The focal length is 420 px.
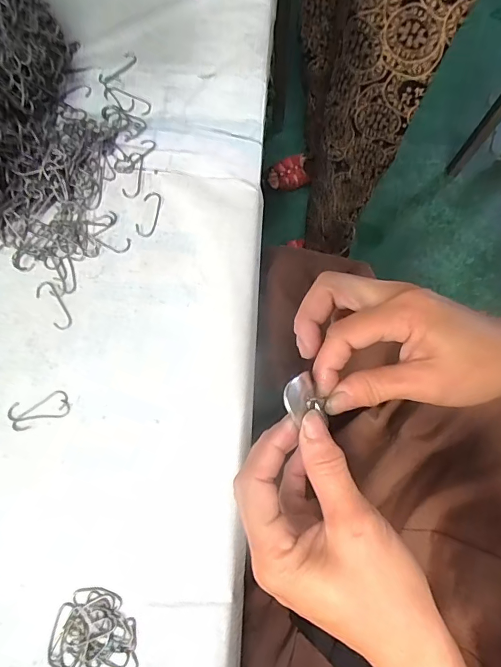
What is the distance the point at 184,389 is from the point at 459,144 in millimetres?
1424

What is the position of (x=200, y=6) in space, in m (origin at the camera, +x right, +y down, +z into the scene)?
(-0.050, -0.324, 0.418)

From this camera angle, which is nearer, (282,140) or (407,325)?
(407,325)

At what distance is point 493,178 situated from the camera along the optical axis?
1.285m

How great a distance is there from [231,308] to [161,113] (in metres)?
0.198

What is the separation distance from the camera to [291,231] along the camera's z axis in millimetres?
1236

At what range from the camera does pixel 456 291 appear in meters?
1.180

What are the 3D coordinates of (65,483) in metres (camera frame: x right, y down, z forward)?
(-0.133, 0.108, 0.305)

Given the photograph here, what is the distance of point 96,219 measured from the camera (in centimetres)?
35.6

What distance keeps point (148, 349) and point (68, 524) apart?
135 mm

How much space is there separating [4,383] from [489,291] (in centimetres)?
123.8

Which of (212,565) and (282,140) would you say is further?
(282,140)

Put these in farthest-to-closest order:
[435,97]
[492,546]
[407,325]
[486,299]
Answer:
[435,97], [486,299], [492,546], [407,325]

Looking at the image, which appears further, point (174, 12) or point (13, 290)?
point (174, 12)

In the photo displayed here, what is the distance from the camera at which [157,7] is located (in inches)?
16.36

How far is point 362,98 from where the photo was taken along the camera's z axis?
26.59 inches

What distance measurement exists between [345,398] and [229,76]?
0.325 m

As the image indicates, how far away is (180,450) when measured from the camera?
31.2 centimetres

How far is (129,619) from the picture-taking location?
283mm

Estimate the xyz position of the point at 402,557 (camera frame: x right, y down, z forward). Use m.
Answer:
(0.067, 0.098, 0.185)

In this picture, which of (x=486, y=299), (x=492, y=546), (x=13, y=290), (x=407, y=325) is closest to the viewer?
(x=407, y=325)

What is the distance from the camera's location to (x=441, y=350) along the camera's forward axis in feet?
0.709

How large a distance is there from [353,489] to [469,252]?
1.226m
